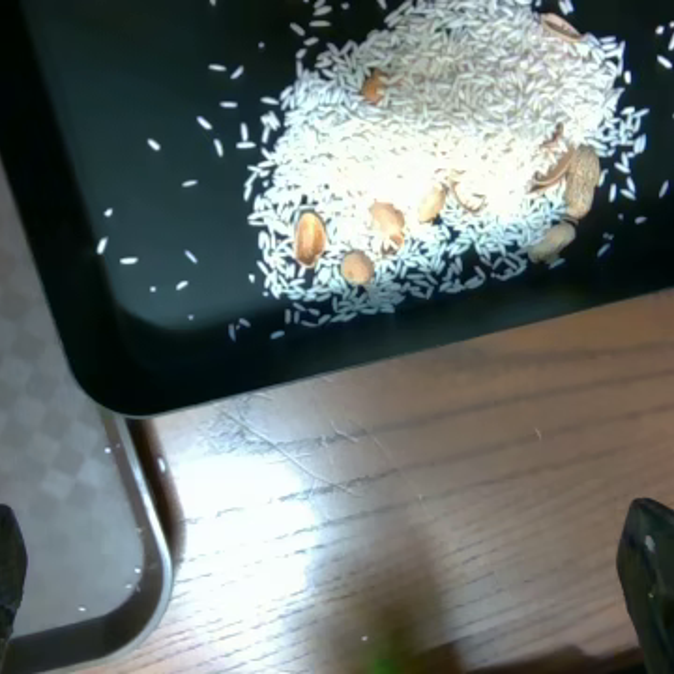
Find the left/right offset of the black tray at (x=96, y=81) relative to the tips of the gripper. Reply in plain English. To be in line with the black tray at (x=96, y=81), the fingertips should slide 8.3 cm to the left.
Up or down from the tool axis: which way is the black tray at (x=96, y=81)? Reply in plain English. To aim directly at the black tray at (x=96, y=81), the end effector must shift, in its own frame, up.
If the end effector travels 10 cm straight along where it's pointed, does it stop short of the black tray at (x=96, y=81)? Yes
